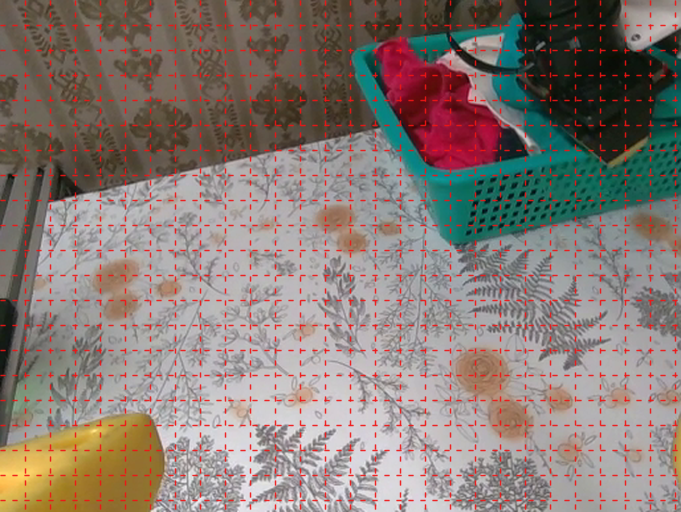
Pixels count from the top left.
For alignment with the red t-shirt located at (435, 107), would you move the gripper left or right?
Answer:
right
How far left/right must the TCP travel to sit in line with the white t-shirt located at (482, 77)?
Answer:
right 6.5 centimetres
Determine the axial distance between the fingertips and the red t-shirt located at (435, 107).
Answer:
39.2 centimetres
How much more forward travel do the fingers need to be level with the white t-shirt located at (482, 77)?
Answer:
40.7 centimetres
